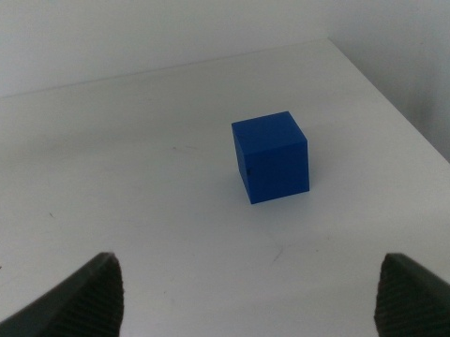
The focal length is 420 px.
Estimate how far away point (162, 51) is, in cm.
61.2
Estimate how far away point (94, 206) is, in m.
0.381
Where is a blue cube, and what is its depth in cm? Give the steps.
Location: (271, 156)
Edges: (264, 116), (282, 197)
Size in the image = √((282 − 264)² + (197 − 116)²) = 83 px
True size ≈ 6.9 cm
Distance from the camera = focal length × true size / size in the image = 420 × 6.9 / 83 = 34.9 cm
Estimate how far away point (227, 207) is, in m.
0.352
